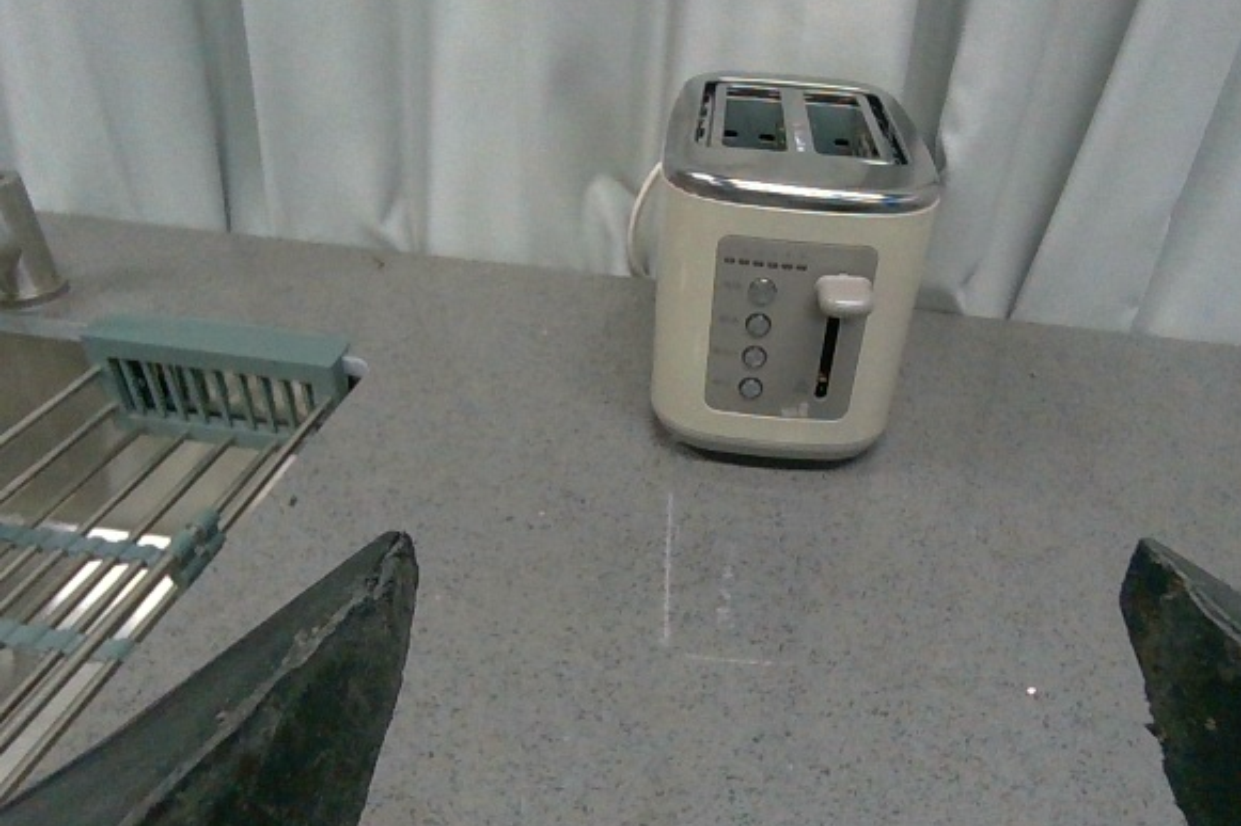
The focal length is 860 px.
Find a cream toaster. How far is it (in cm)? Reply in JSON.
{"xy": [799, 180], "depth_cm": 43.6}
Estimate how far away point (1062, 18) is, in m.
0.592
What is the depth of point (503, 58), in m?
0.672
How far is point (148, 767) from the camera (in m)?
0.063
